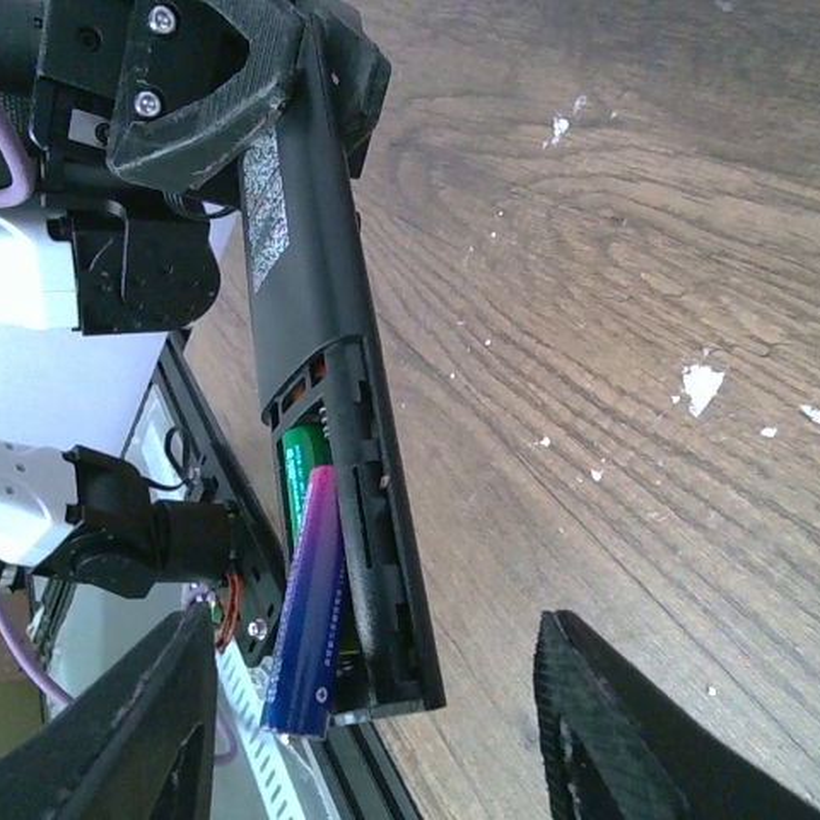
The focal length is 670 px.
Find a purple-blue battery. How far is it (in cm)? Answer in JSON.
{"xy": [304, 653], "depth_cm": 10.1}
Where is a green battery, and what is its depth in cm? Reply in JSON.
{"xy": [304, 448], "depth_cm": 12.5}
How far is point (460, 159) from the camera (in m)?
0.402
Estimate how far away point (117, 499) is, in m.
0.454
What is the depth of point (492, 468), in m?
0.341
